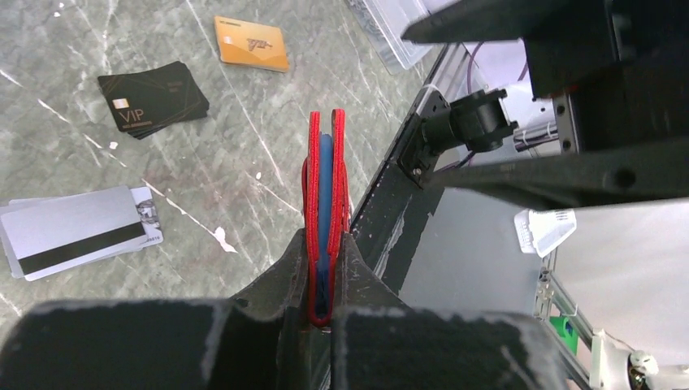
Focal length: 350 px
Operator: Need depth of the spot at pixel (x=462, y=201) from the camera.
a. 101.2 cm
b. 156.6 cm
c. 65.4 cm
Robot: c.
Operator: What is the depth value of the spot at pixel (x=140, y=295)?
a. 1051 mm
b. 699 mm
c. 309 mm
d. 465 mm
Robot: c.
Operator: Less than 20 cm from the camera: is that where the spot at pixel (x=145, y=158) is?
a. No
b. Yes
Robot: a.
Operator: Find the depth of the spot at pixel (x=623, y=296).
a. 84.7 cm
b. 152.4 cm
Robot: b.
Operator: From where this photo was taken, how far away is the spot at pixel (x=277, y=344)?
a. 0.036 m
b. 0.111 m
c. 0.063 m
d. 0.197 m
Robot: c.
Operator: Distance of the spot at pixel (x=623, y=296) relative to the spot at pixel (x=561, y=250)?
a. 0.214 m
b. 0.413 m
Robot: b.
